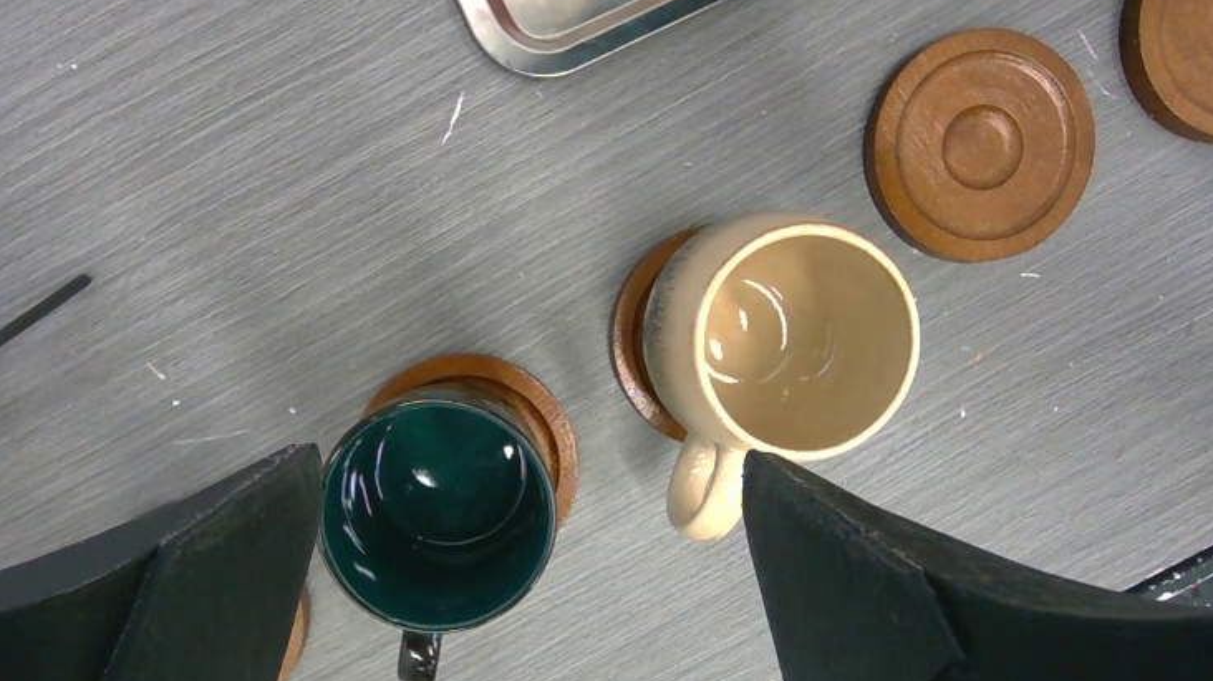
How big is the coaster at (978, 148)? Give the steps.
Actual span ≈ 10.8 cm
Opposite edges: (980, 30), (980, 260)
Span in the image = 260 - 30 = 230 px
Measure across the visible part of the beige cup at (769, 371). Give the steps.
Actual span ≈ 9.7 cm
Opposite edges: (655, 389), (919, 348)
Span in the image = √((919 - 655)² + (389 - 348)²) = 267 px
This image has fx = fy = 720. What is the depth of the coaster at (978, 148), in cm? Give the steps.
Depth = focal length × actual span / span in the image = 720 × 10.8 / 230 = 33.8 cm
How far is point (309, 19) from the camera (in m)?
0.331
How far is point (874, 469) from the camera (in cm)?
36.5
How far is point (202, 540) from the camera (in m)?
0.097
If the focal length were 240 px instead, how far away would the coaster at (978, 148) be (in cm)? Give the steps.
Depth = focal length × actual span / span in the image = 240 × 10.8 / 230 = 11.3 cm
